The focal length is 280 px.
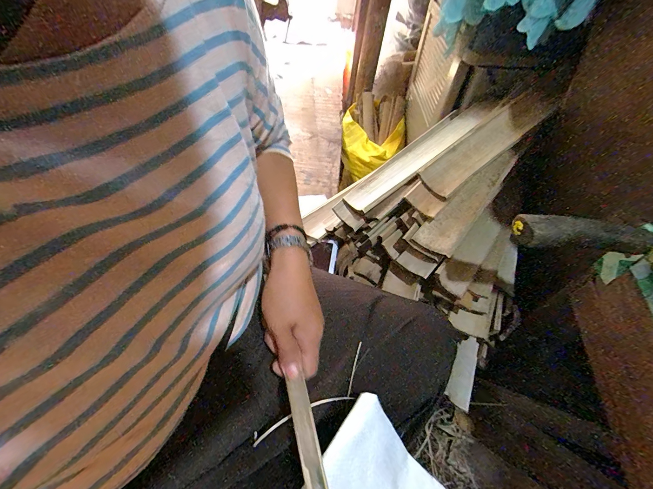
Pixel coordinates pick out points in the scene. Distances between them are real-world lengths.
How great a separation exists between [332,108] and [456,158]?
731 millimetres

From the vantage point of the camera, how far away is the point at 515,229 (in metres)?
0.348

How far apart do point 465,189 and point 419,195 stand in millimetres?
88

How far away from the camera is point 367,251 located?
0.619 meters

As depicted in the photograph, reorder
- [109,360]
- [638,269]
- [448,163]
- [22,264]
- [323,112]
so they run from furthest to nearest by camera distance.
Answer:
[323,112] → [448,163] → [638,269] → [109,360] → [22,264]

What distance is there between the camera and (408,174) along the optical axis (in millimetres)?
541

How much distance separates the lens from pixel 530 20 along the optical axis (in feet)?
1.444

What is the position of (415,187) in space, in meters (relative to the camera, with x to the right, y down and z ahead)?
(0.165, -0.107, 0.525)

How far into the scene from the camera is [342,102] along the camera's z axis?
114.6 centimetres

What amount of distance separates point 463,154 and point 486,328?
1.079ft

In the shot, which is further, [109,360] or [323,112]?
[323,112]

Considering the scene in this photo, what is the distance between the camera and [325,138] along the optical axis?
0.974m

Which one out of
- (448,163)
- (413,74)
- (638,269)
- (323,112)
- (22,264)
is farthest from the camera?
(323,112)

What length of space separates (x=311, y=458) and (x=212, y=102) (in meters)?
0.305

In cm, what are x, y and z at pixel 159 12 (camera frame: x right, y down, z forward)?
(-9.5, -13.1, 16.0)

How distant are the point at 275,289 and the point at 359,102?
38.12 inches

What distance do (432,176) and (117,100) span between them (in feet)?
1.576

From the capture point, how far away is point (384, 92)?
111.3 cm

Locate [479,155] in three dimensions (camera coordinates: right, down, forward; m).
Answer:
(0.286, -0.166, 0.529)

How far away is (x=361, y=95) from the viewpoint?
3.410 ft

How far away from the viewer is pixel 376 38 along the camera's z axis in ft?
3.078

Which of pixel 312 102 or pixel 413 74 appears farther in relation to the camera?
pixel 312 102

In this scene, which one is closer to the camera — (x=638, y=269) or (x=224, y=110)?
(x=224, y=110)
